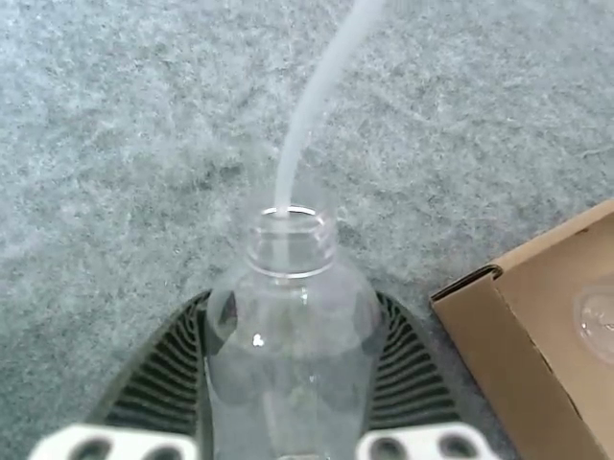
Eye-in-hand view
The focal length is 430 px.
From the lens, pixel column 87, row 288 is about 6.7 inches away.
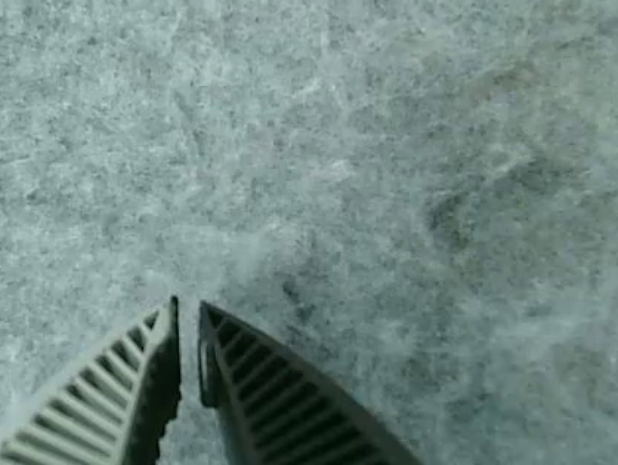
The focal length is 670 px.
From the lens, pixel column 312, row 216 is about 6.1 inches away.
